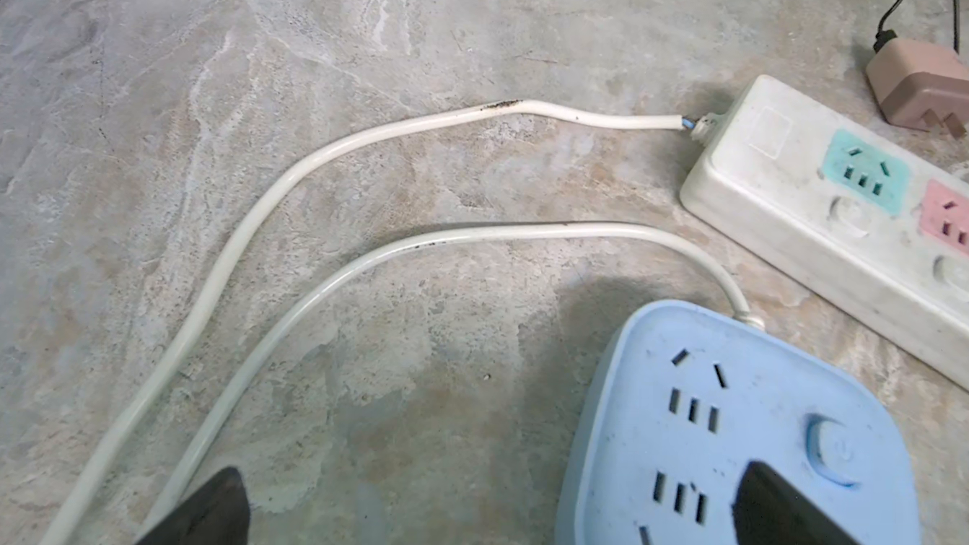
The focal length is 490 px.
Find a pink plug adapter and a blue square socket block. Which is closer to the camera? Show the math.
Pink plug adapter: at (926, 89), depth ≈ 26.3 cm
Blue square socket block: at (864, 169), depth ≈ 21.7 cm
Depths: 21.7 < 26.3
Closer to the camera: blue square socket block
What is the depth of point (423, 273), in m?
0.196
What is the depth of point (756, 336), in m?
0.169
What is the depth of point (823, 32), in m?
0.323
